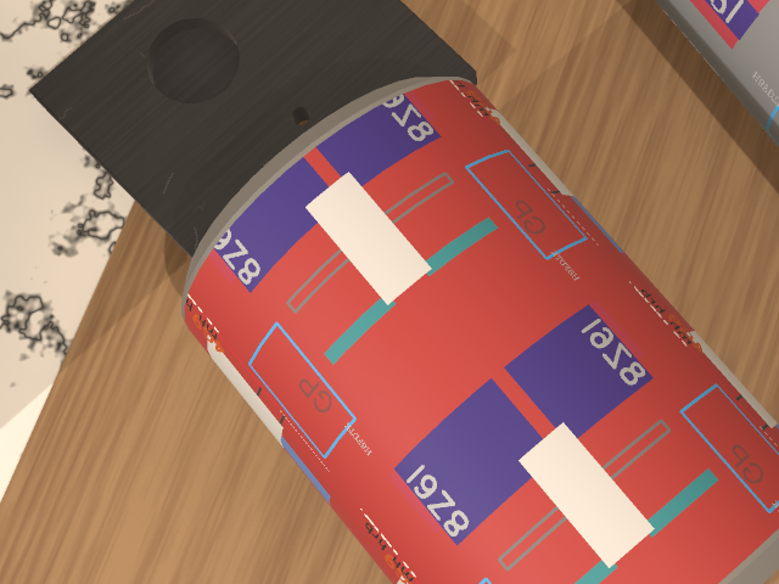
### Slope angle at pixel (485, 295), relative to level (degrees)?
7 deg

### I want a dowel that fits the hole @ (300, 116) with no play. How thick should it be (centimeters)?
0.4 cm

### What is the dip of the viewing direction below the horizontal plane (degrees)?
74 deg

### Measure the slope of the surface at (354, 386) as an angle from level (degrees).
35 deg

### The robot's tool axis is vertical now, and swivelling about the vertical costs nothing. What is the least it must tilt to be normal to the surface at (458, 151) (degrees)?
35 deg

